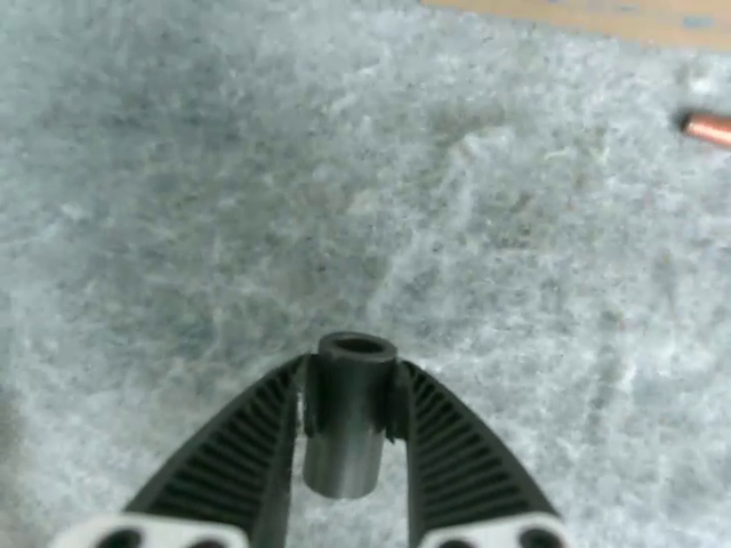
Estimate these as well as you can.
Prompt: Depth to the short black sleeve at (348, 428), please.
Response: Roughly 120mm from the viewpoint.

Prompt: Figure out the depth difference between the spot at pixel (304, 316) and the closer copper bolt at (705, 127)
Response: About 41mm further away.

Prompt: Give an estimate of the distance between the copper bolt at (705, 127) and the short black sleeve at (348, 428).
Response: It's about 169mm.

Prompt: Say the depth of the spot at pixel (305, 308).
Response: Depth: 228mm.

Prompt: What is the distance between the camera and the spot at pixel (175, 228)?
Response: It's about 234mm away.

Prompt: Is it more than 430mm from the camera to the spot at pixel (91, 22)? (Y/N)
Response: N

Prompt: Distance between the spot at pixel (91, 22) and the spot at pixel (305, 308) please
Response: They're about 158mm apart.

